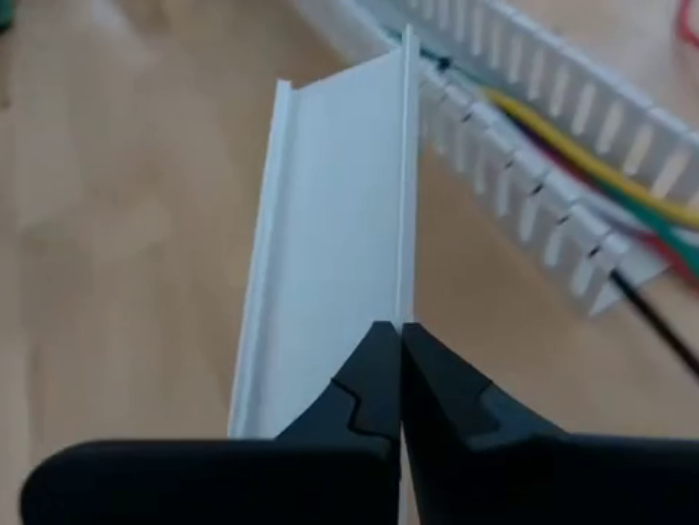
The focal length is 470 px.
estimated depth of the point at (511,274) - 8 inches
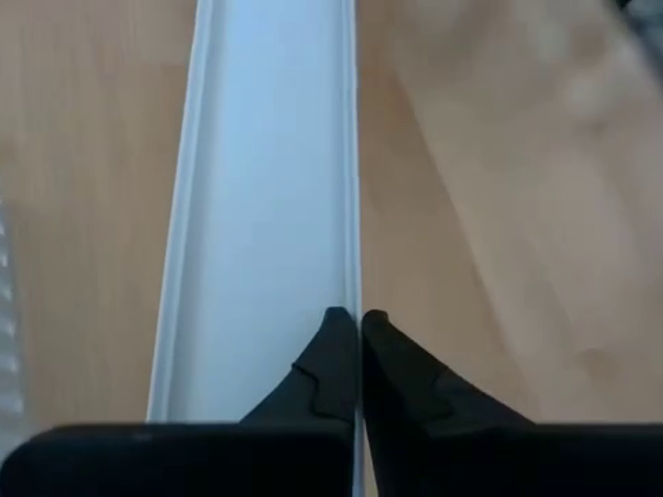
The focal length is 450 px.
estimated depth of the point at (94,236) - 8 inches
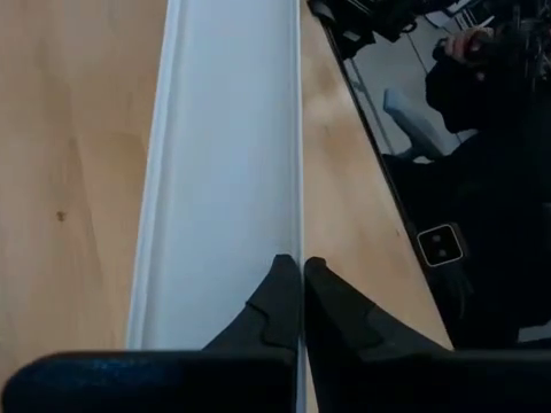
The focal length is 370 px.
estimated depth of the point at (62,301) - 7 inches
